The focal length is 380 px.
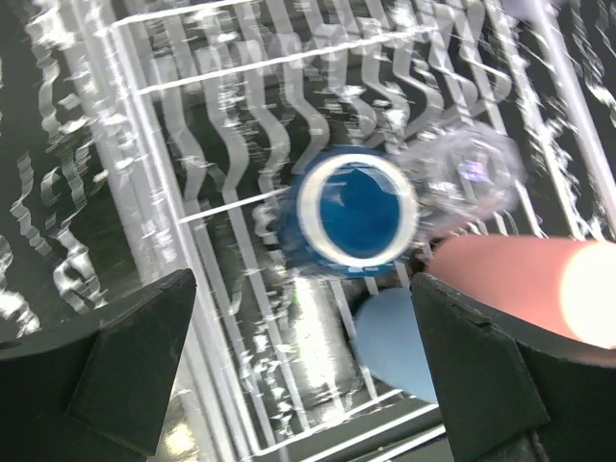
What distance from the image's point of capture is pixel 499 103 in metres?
0.383

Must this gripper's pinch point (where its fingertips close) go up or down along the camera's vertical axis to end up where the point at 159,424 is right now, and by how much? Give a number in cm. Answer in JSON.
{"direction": "down", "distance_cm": 4.0}

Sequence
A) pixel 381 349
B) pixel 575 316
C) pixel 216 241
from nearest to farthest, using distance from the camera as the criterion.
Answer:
pixel 575 316, pixel 381 349, pixel 216 241

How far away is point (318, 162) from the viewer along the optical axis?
0.231 m

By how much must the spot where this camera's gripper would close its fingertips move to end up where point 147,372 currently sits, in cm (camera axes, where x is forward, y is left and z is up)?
(-4.3, 4.4, -2.0)

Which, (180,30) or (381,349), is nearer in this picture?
(381,349)

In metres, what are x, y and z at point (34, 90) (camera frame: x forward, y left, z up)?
(0.307, 0.227, 0.119)

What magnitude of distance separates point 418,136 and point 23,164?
0.344m

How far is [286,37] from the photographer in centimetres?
34.9

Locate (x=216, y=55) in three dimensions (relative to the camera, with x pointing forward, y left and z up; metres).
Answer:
(0.336, 0.084, 0.162)

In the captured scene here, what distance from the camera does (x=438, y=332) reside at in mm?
121

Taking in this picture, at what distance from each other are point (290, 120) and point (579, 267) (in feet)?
0.813

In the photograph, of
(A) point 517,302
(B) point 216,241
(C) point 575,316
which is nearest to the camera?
(C) point 575,316

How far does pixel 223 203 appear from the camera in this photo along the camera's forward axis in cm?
32.4

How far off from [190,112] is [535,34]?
37.2 cm

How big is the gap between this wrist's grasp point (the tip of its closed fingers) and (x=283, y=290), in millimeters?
180

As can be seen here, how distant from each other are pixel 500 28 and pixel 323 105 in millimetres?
217

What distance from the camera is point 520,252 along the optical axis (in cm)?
24.4

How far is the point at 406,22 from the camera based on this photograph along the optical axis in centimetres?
37.3

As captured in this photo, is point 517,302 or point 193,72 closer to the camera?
point 517,302

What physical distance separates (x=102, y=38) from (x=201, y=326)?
26.1cm

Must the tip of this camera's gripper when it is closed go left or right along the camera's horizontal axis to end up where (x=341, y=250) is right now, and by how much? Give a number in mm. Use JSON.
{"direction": "right", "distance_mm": 21}

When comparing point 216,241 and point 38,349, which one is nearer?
point 38,349

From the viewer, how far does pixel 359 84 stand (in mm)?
358

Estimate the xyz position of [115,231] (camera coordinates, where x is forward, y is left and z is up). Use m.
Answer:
(0.306, 0.160, 0.003)

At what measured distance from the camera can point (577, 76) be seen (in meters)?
0.403

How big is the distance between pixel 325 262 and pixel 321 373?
5.70 inches
